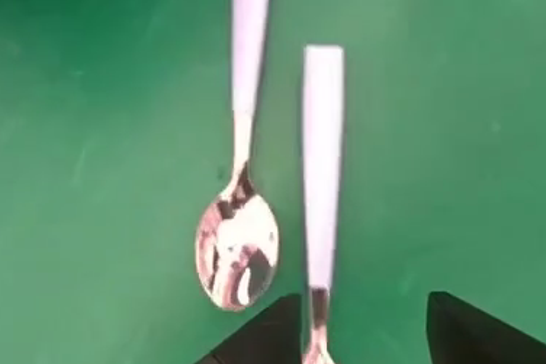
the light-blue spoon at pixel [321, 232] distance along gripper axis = 6.8 centimetres
